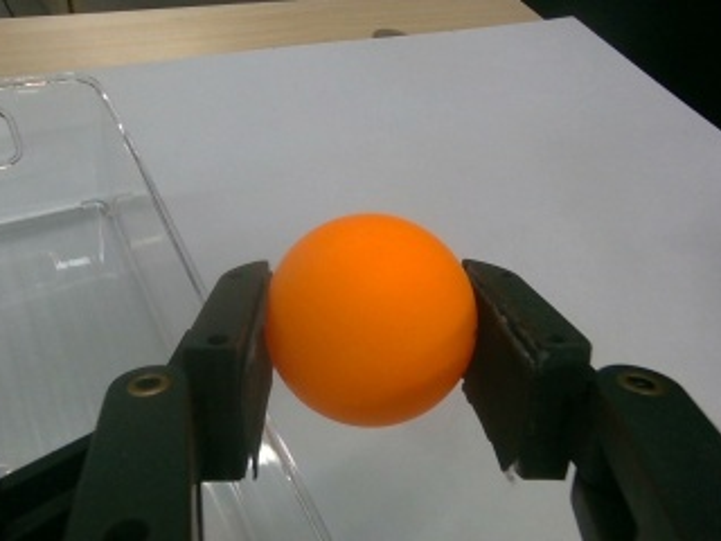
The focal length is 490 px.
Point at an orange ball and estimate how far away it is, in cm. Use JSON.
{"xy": [372, 307], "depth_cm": 6.8}
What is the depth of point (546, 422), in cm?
6.9
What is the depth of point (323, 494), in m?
0.20
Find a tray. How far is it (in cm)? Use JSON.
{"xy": [23, 289], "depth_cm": 22.4}
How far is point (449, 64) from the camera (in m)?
0.44
